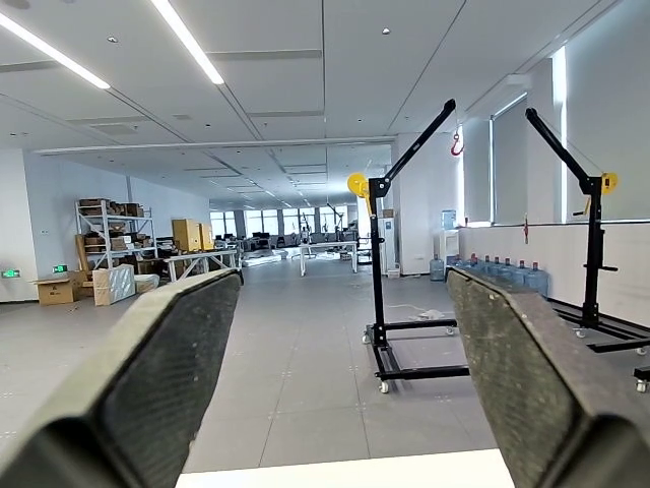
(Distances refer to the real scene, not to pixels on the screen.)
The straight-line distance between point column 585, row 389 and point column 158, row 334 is 78 mm.
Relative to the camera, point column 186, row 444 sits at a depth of 71 mm.
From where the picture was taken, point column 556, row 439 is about 56 mm away.
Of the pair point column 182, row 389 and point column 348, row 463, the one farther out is point column 348, row 463.
